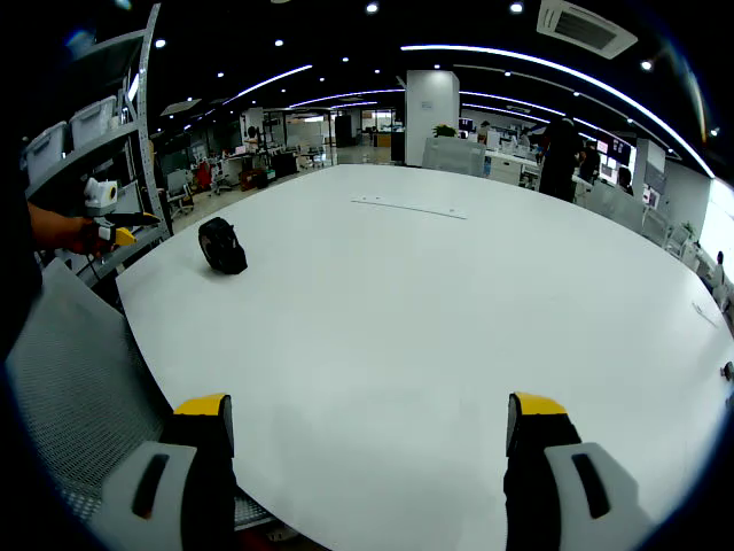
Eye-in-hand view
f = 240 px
the surface at (x=241, y=320) camera distance:
0.263 metres
sensor-to-surface at (x=270, y=435) distance:
0.154 metres
estimated depth of the surface at (x=354, y=351):
0.228 metres
the surface at (x=312, y=145) depth (from camera):
5.145 metres
range to the surface at (x=485, y=140):
4.466 metres
the surface at (x=427, y=335) distance from viewpoint:
0.241 metres
